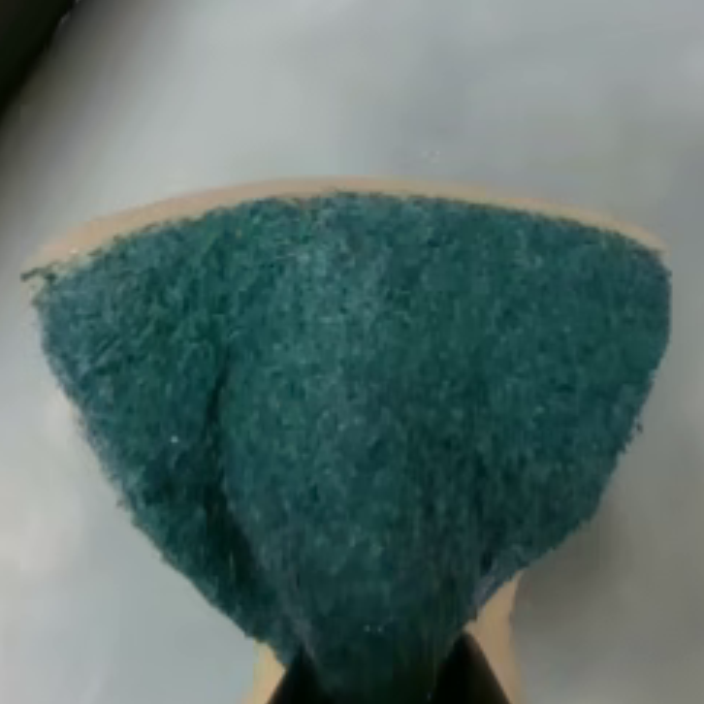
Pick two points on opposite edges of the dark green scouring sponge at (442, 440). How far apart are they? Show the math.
Physical size ≈ 4.9 cm
Edge pixels: (202, 586), (667, 304)
Apparent size = √((667 - 202)² + (586 - 304)²) = 544 px
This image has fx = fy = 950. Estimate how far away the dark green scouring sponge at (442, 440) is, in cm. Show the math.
Distance = focal length × physical size / apparent size = 950 × 4.9 / 544 = 8.6 cm
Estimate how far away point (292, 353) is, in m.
0.079
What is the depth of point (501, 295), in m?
0.082
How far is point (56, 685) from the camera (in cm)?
16.2
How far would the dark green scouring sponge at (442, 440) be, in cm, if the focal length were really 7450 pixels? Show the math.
Distance = focal length × physical size / apparent size = 7450 × 4.9 / 544 = 67.1 cm
